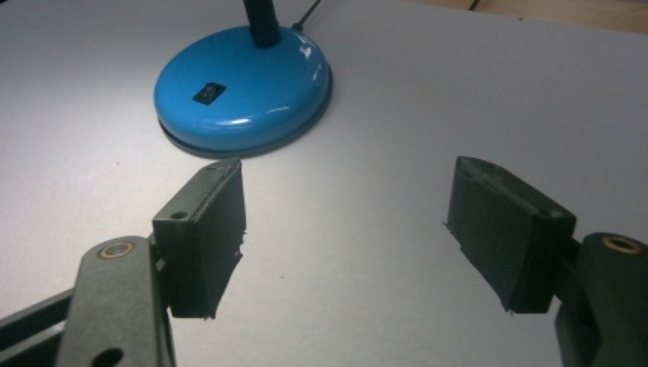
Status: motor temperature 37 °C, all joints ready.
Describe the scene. A robot gripper with two dark jaws is held over a pale, smooth surface. Beyond it stands a round, glossy blue base with a black switch, a dark stem and a thin cable behind it.
Roughly how far is the spot at pixel 448,242 from the small black rocker switch @ 208,92 in the actual scene? I need it in cm. Just the number. 19.1
Estimate the distance from the camera to the spot at pixel 162,230. I need it in cm. Just the number. 6.9
Nearer to camera: the spot at pixel 645,156, or the spot at pixel 185,297? spot at pixel 185,297
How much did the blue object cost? I can't tell from the photo.
Could you estimate how far the small black rocker switch @ 208,92 is from the camera? I need it in cm. Just the number. 24.1
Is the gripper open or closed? The gripper is open, with a wide gap between its jaws.
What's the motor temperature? 37 °C
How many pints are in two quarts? Four pints.
